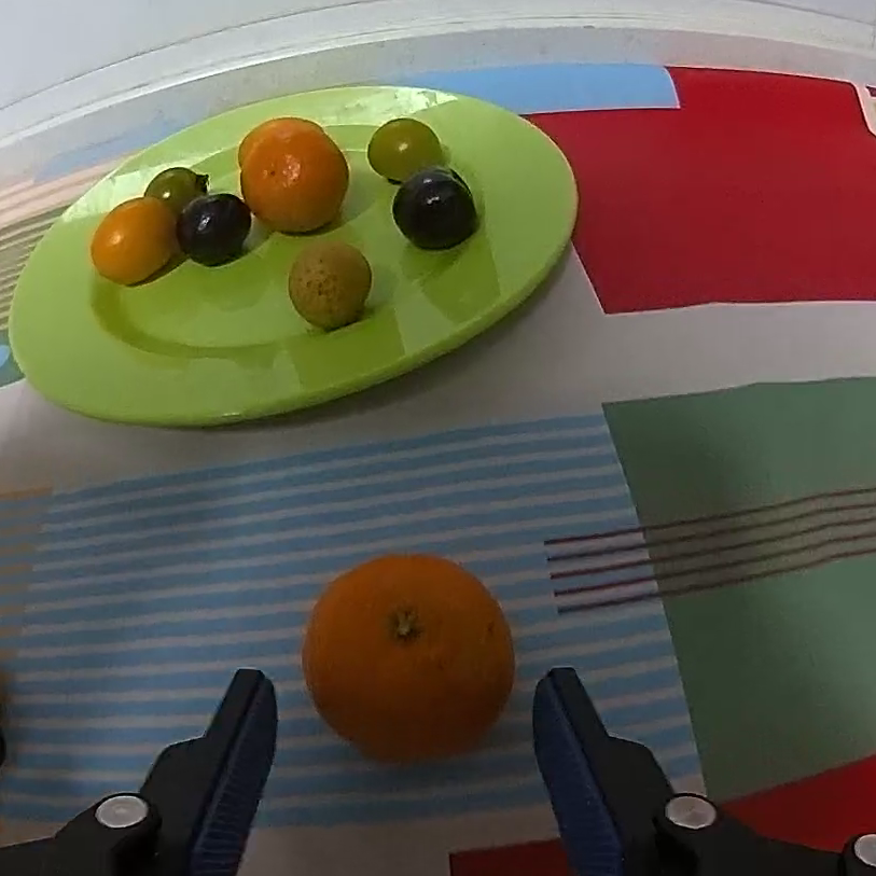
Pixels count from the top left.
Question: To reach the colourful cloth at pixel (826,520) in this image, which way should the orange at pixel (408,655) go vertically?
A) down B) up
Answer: B

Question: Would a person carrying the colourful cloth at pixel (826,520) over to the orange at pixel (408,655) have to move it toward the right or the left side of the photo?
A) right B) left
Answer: B

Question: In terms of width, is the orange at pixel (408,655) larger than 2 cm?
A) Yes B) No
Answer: A

